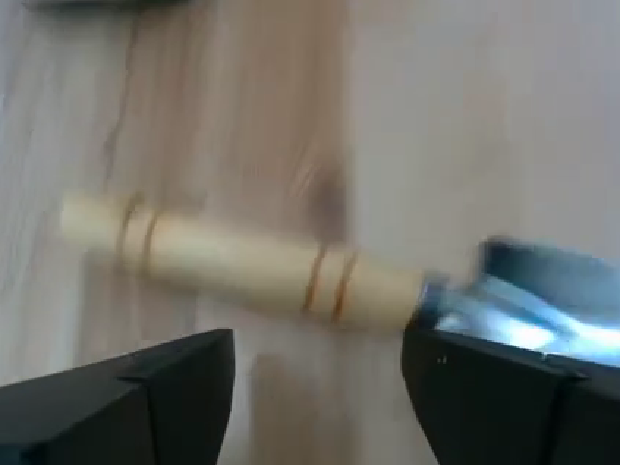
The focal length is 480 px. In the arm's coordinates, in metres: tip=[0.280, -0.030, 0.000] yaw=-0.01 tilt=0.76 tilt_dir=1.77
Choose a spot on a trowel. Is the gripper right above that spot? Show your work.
Trowel: at (395, 291)
Where the gripper would land: (328, 361)
Error right in the image ≈ 0.018 m
Error up in the image ≈ 0.014 m
Image right, in the arm's axes = (cos(yaw), sin(yaw)) = (cos(-0.01), sin(-0.01)) = (1.000, -0.010)
Image up, in the arm's axes = (-sin(yaw), cos(yaw)) = (0.010, 1.000)
Move = error right * image right + error up * image up = 0.018 * (1.000, -0.010) + 0.014 * (0.010, 1.000) = (0.018, 0.014) m
Target = tip + move = (0.280, -0.030) + (0.018, 0.014) = (0.298, -0.016) m
Distance to move = sqrt(0.018^2 + 0.014^2) = 0.023 m
Lined up (within 0.02 m)? 0.023 >= 0.02, so no
